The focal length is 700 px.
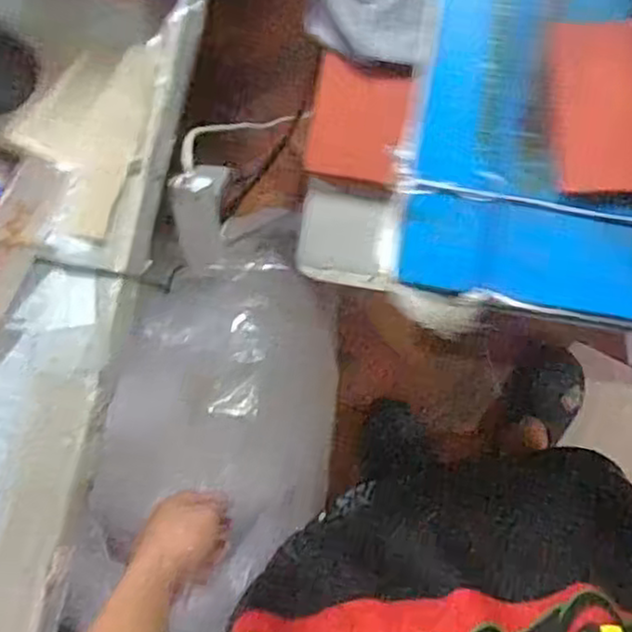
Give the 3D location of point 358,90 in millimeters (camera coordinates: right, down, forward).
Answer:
(32, -164, 488)

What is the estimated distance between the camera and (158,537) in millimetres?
623

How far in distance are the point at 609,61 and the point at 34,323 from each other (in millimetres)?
529

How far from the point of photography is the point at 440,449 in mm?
1338

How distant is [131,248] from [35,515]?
0.772 ft

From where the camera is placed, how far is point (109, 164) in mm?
667

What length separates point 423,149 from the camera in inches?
14.06

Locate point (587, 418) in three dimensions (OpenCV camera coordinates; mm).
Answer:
(530, 190, 1336)

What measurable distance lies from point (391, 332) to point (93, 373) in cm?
77.0

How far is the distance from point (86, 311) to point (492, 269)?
0.415 metres

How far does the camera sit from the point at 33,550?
65.8 cm

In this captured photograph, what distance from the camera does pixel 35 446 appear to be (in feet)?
2.148

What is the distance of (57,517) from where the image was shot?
2.157ft

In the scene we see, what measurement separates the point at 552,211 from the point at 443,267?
0.063m

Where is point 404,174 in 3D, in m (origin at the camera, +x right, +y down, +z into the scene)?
(0.048, -0.075, 0.356)

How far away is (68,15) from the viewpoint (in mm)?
653

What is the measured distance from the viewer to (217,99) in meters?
1.025
